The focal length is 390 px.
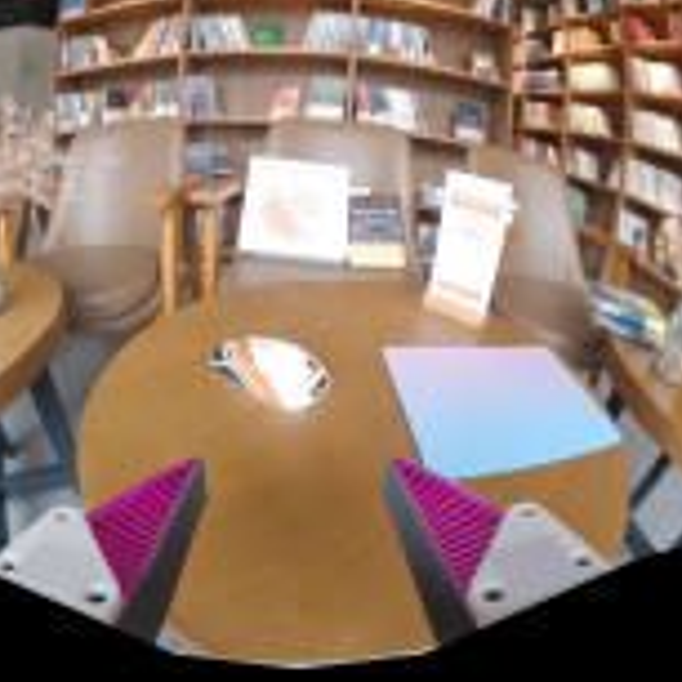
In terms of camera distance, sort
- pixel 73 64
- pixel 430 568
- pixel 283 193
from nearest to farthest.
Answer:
pixel 430 568
pixel 283 193
pixel 73 64

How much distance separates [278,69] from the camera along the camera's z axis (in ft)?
5.697

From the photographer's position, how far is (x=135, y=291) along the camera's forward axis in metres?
0.792

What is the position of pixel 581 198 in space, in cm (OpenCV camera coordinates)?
(190.1, -104.5, 243.8)

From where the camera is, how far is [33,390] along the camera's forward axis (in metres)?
0.526

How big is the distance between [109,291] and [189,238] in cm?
49.6

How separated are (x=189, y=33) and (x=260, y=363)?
76.42 inches

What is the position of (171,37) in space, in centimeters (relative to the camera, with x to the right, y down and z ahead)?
(-81.1, -152.3, 137.2)

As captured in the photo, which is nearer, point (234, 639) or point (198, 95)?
point (234, 639)

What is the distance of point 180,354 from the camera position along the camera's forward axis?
41.8 cm

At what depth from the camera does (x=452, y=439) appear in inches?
13.87

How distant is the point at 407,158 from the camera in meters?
1.063

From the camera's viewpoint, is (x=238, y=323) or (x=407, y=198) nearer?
(x=238, y=323)

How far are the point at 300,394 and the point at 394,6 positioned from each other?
2059 mm

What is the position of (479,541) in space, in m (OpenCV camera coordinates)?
(0.040, 0.056, 0.093)

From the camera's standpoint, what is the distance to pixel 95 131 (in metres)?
0.940

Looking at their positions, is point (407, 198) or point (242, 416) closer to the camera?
point (242, 416)

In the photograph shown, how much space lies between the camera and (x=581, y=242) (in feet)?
8.293

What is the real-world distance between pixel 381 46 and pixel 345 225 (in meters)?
1.214

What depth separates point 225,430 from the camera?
1.082 feet

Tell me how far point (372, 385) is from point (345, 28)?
184.1 centimetres

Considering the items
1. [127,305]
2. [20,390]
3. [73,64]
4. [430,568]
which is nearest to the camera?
[430,568]

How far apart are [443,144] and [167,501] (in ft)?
7.606
